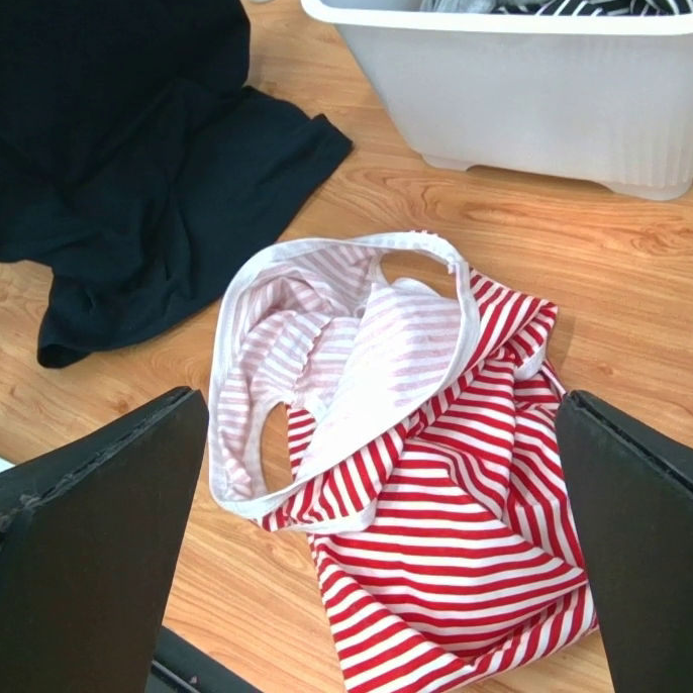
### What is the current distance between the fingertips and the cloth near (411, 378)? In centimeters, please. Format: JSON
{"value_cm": 21.6}

